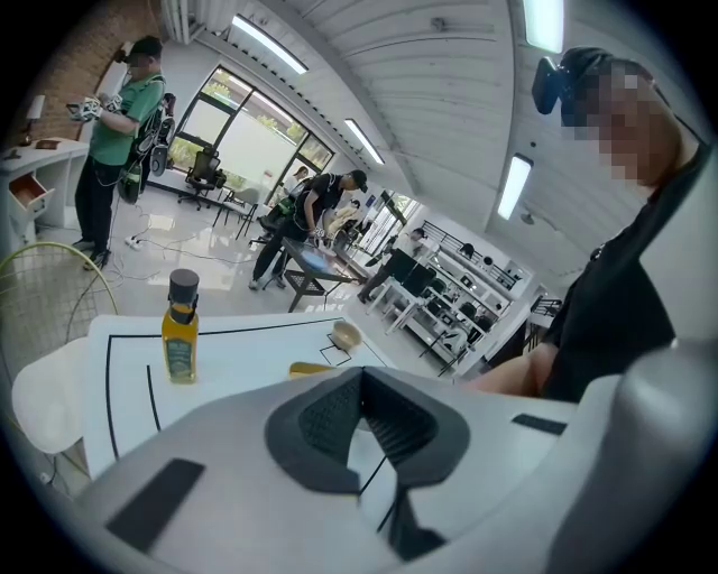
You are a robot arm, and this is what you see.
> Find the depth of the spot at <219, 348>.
Estimated at 28.4 centimetres.
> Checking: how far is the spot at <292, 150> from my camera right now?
The camera is 317.8 centimetres from the spot at <292, 150>.
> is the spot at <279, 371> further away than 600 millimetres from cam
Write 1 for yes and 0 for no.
0
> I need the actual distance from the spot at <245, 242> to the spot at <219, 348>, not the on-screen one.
They're about 269.3 centimetres apart.
